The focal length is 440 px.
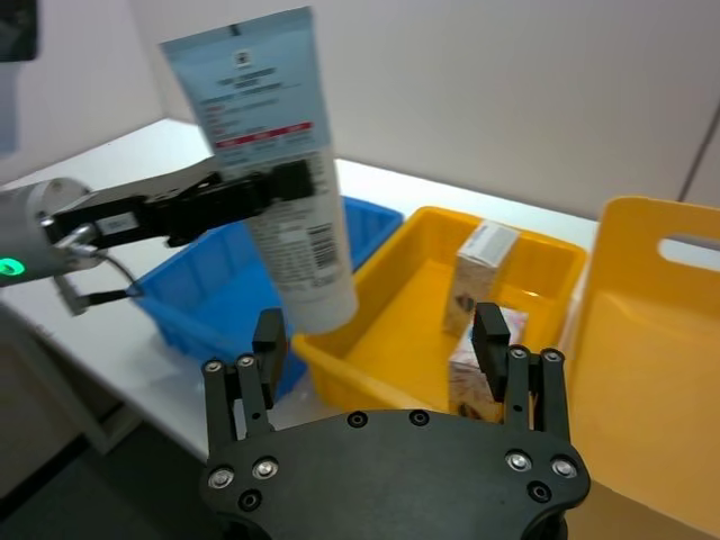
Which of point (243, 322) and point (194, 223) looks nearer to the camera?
point (194, 223)

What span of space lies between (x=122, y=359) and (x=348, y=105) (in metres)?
0.458

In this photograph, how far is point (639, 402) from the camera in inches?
14.50

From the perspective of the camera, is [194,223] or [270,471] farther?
[194,223]

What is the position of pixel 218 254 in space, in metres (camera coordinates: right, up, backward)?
(-0.163, 0.015, -0.502)

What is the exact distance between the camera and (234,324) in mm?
479

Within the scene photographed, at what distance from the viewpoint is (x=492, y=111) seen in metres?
0.541

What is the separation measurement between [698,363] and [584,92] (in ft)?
0.958

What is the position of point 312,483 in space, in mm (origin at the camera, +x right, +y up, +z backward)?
(-12, -52, -106)

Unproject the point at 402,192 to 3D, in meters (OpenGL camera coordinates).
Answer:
(0.058, 0.110, -0.645)

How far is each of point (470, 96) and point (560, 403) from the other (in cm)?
48.6

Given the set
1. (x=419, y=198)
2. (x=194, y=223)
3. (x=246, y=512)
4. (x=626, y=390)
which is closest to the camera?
(x=246, y=512)

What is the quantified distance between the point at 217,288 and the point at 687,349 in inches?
19.15

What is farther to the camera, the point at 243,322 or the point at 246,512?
the point at 243,322

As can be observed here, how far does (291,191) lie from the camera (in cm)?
22.9

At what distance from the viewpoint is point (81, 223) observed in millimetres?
236

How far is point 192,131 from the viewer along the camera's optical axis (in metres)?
0.884

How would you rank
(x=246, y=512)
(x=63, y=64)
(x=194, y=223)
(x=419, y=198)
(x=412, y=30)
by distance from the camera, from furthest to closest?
(x=63, y=64) → (x=419, y=198) → (x=412, y=30) → (x=194, y=223) → (x=246, y=512)

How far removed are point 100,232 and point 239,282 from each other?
29.0cm

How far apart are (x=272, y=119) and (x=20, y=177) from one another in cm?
81.8

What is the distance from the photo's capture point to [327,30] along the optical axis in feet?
1.976

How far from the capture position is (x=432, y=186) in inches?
25.61

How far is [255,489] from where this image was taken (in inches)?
4.16
